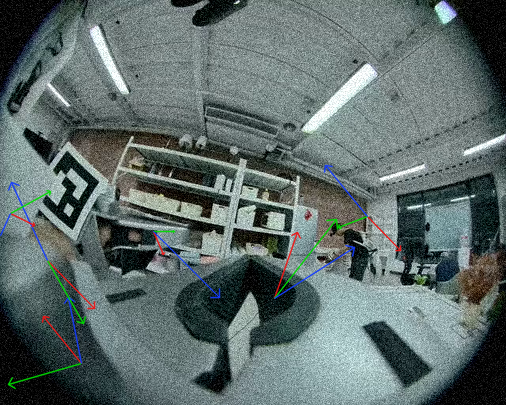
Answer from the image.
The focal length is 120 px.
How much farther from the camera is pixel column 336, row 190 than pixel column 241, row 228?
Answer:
1.46 metres
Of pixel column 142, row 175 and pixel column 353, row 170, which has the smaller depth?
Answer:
Pixel column 142, row 175
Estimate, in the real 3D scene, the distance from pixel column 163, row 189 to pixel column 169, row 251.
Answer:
1.24 metres
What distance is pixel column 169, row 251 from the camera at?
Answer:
1.34 metres
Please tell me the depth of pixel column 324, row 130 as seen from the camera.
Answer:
1.82 metres
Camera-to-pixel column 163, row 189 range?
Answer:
2.00 metres
